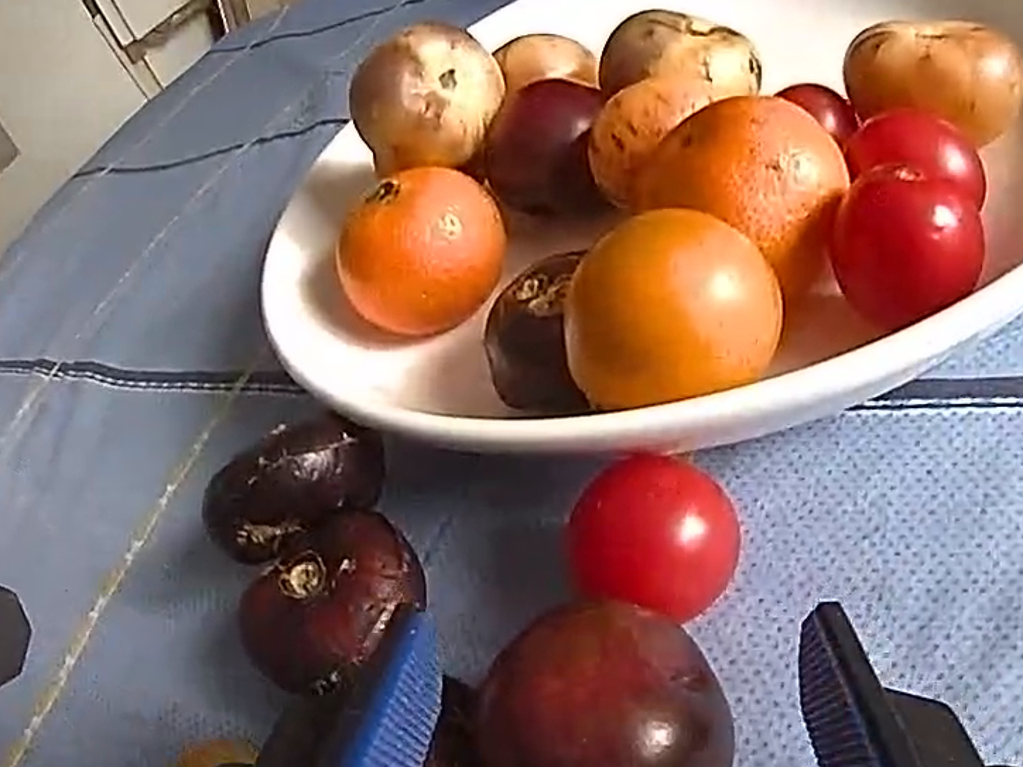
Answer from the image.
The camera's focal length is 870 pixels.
> Is the orange fruit at (676, 304) closer to the image's right edge than to its left edge?
Yes.
> If you push the orange fruit at (676, 304) toward the centre of the photo, on which side of it are you, right or left?
Right.
